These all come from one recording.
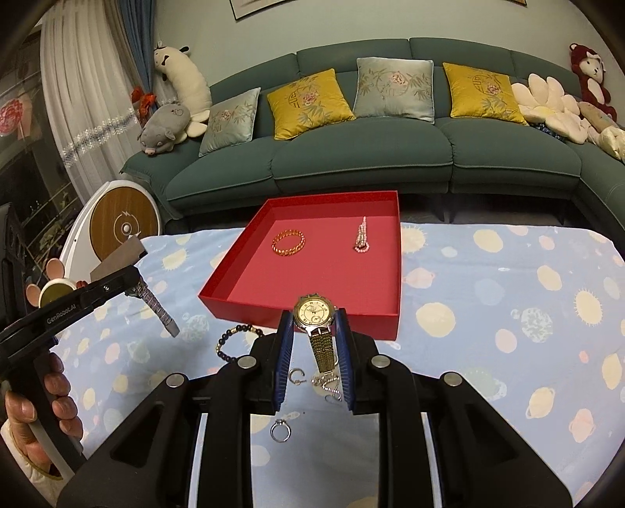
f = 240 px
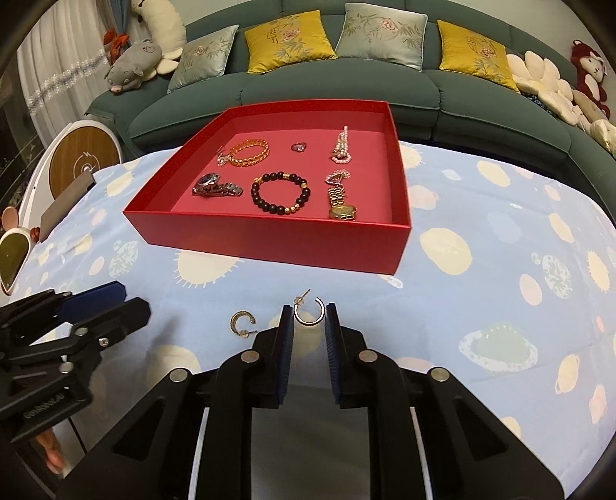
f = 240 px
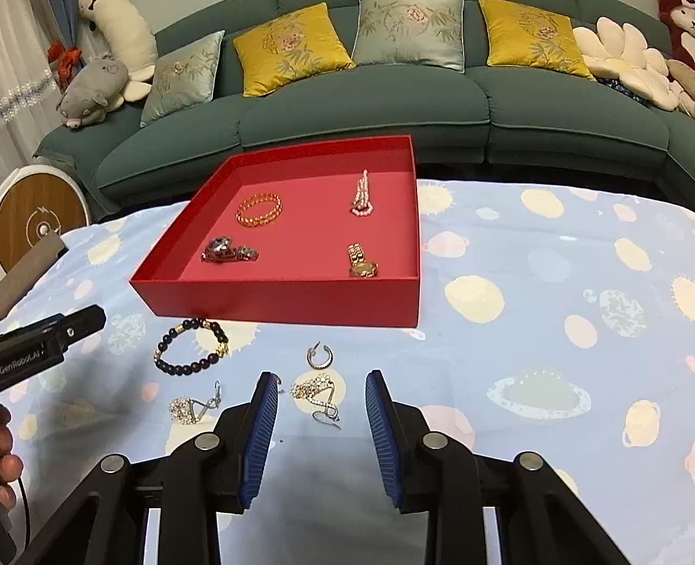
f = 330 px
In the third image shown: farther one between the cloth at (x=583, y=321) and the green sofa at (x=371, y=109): the green sofa
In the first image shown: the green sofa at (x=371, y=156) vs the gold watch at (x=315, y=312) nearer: the gold watch
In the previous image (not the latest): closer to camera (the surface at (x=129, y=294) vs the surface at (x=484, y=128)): the surface at (x=129, y=294)
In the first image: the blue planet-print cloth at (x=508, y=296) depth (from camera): 22.1 centimetres
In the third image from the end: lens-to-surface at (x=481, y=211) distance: 92.5 centimetres
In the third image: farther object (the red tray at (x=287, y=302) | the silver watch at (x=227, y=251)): the silver watch
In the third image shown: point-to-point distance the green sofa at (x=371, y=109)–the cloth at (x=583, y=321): 75.0 centimetres
